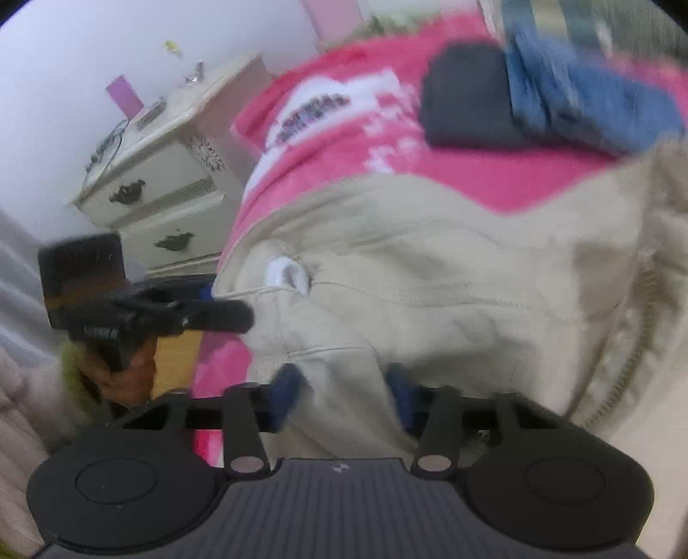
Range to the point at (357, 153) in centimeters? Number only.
27.1
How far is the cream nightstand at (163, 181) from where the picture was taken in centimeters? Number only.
55.1
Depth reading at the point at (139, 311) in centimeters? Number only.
15.7
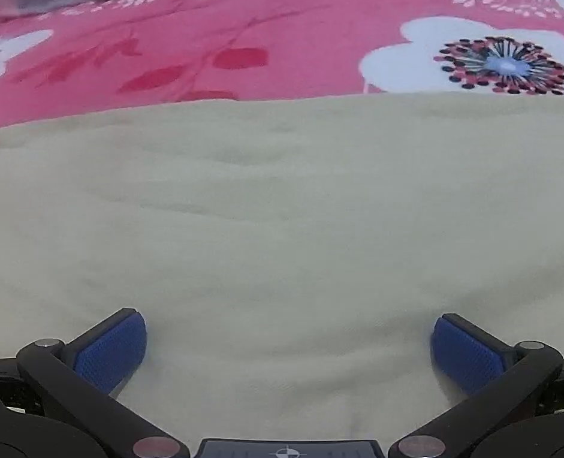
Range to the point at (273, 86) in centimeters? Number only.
31.5
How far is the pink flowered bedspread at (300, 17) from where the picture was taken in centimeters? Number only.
43.1
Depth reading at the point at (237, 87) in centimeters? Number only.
31.6
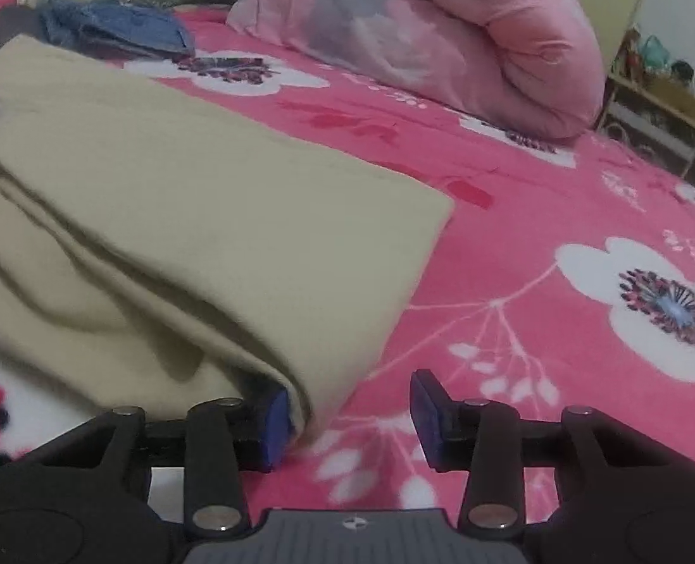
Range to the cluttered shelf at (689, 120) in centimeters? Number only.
157.6
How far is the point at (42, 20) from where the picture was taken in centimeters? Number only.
45.9
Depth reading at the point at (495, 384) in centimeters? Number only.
22.5
